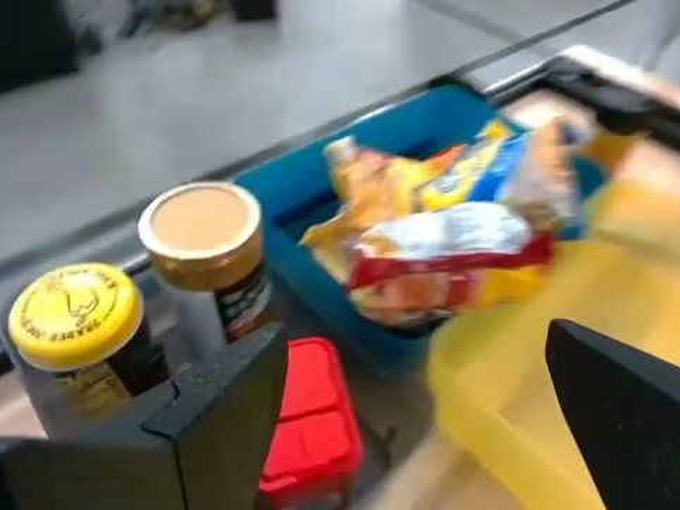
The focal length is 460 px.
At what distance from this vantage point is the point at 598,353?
82mm

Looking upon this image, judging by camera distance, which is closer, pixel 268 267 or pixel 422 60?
pixel 268 267

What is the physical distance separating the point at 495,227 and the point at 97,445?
21.7 centimetres

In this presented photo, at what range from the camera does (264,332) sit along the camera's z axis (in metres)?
0.100

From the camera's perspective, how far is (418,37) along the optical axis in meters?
2.765

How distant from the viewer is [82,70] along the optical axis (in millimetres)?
2373

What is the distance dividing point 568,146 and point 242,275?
0.289m

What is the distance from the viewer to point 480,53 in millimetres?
2642

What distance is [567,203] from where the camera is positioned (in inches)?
11.49

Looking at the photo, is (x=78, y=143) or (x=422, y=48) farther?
(x=422, y=48)

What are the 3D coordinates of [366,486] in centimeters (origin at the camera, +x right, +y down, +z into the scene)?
(1.5, 13.1, 25.8)

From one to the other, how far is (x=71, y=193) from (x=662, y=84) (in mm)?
1827

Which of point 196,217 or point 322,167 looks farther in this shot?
point 322,167

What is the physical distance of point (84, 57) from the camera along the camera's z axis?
2.460 metres

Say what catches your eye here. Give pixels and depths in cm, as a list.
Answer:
- snack packets [444,255]: 23.2 cm

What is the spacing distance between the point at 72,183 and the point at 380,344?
1865 millimetres

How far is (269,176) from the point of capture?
1.177ft

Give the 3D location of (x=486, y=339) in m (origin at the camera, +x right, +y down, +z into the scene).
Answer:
(0.106, 0.061, 0.323)
